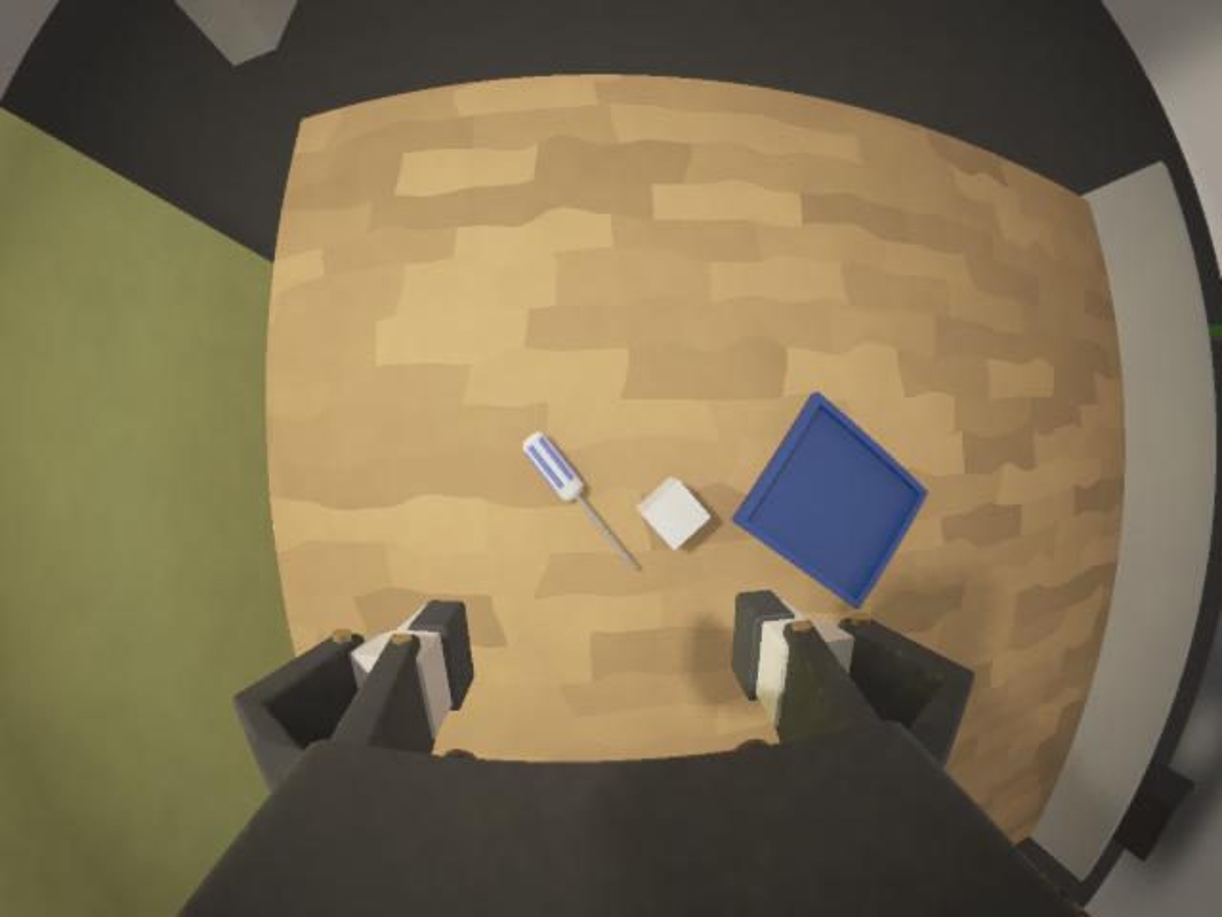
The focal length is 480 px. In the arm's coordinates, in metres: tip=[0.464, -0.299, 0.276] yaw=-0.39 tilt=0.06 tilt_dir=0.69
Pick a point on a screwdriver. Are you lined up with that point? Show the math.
Screwdriver: at (564, 480)
Where the gripper would land: (588, 516)
Gap right in the image ≈ -0.015 m
Gap up in the image ≈ 0.027 m
Image right, in the arm's axes = (cos(yaw), sin(yaw)) = (cos(-0.39), sin(-0.39)) = (0.925, -0.380)
Image up, in the arm's axes = (-sin(yaw), cos(yaw)) = (0.380, 0.925)
Move = gap right × image right + gap up × image up = -0.015 × (0.925, -0.380) + 0.027 × (0.380, 0.925) = (-0.004, 0.031) m
Target = tip + move = (0.464, -0.299) + (-0.004, 0.031) = (0.460, -0.268) m
Length of the move = √((-0.004)² + 0.031²) = 0.031 m
Lined up (within 0.02 m)? 0.031 ≥ 0.02, so no
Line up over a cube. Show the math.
Cube: at (673, 512)
Where the gripper would land: (588, 516)
Gap right in the image ≈ 0.053 m
Gap up in the image ≈ 0.006 m
Image right, in the arm's axes = (cos(yaw), sin(yaw)) = (cos(-0.39), sin(-0.39)) = (0.925, -0.380)
Image up, in the arm's axes = (-sin(yaw), cos(yaw)) = (0.380, 0.925)
Move = gap right × image right + gap up × image up = 0.053 × (0.925, -0.380) + 0.006 × (0.380, 0.925) = (0.051, -0.015) m
Target = tip + move = (0.464, -0.299) + (0.051, -0.015) = (0.515, -0.314) m
Length of the move = √(0.051² + (-0.015)²) = 0.053 m
Lined up before moving (within 0.02 m)? 0.053 ≥ 0.02, so no
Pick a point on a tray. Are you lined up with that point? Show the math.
Tray: at (831, 501)
Where the gripper would land: (588, 516)
Gap right in the image ≈ 0.184 m
Gap up in the image ≈ 0.003 m
Image right, in the arm's axes = (cos(yaw), sin(yaw)) = (cos(-0.39), sin(-0.39)) = (0.925, -0.380)
Image up, in the arm's axes = (-sin(yaw), cos(yaw)) = (0.380, 0.925)
Move = gap right × image right + gap up × image up = 0.184 × (0.925, -0.380) + 0.003 × (0.380, 0.925) = (0.171, -0.067) m
Target = tip + move = (0.464, -0.299) + (0.171, -0.067) = (0.635, -0.366) m
Length of the move = √(0.171² + (-0.067)²) = 0.184 m
Lined up (within 0.02 m)? 0.184 ≥ 0.02, so no
